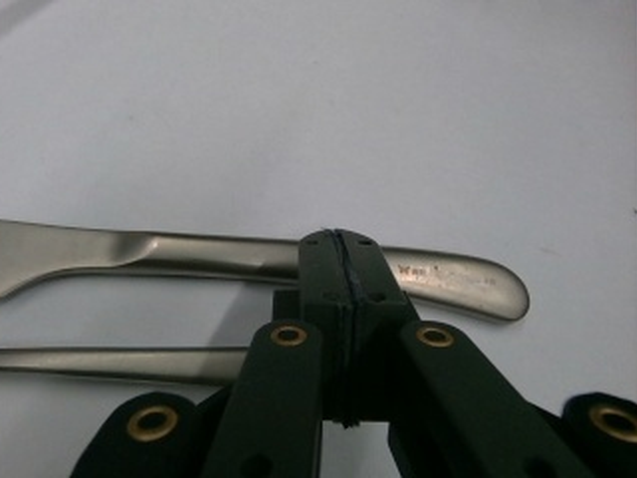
| range to the knife at pixel (174, 255) | 0.12 m |
| the fork at pixel (74, 361) distance from viewpoint | 0.10 m |
| depth of the point at (233, 214) | 0.13 m |
| nearest pick (the point at (8, 391), the point at (363, 48)) | the point at (8, 391) |
| depth reading for the point at (612, 176) | 0.17 m |
| farther object (the point at (74, 421) | the point at (347, 178)) | the point at (347, 178) |
| point-to-point distance the fork at pixel (74, 361)–the knife at pixel (174, 255) | 0.03 m |
| sensor-to-point at (48, 359) distance | 0.10 m |
